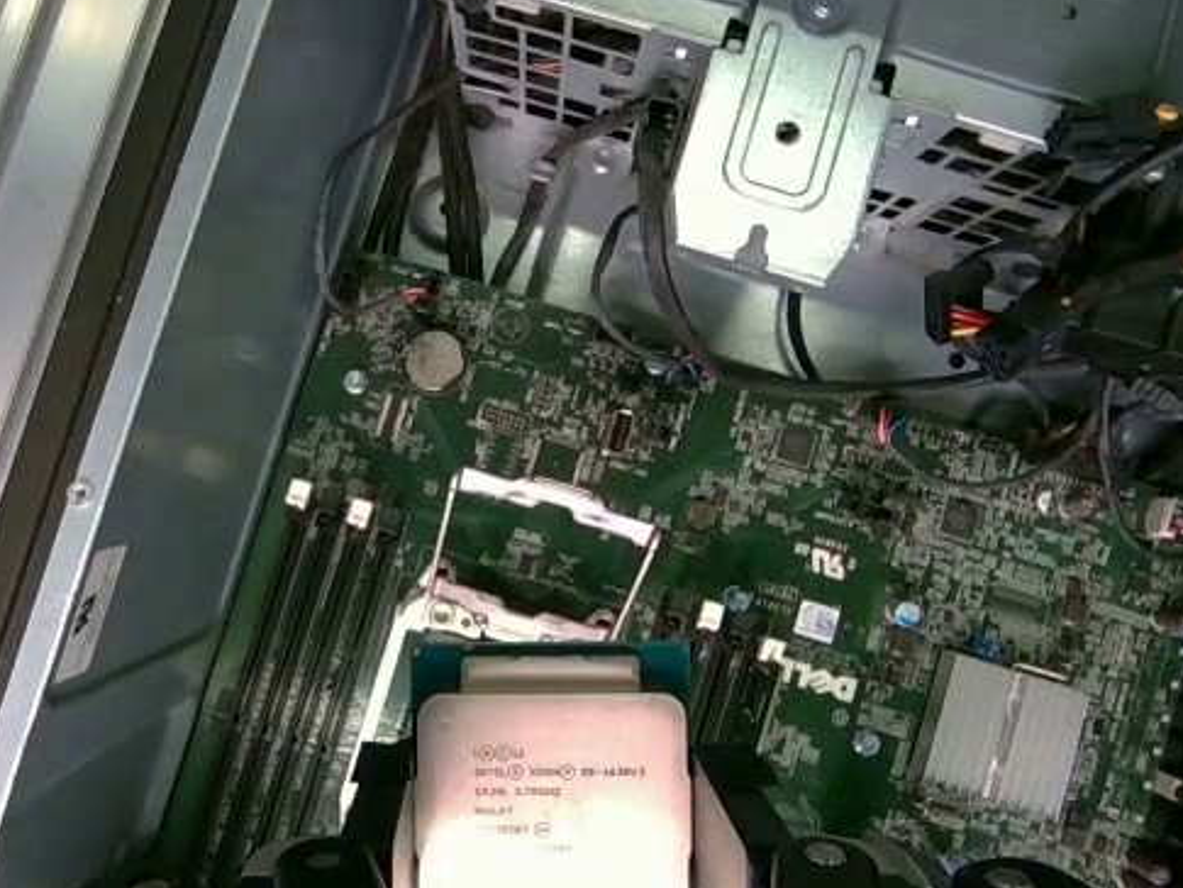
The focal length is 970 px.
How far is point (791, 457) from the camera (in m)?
0.32
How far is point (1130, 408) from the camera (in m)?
0.30
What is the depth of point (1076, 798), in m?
0.31
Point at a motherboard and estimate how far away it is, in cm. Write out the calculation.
Pixel: (947, 664)
Edges: (247, 556), (1151, 810)
Apparent span = √((1151 - 247)² + (810 - 556)²) = 939 px
Actual span ≈ 30.4 cm
Distance from the camera = focal length × actual span / apparent span = 970 × 30.4 / 939 = 31.4 cm
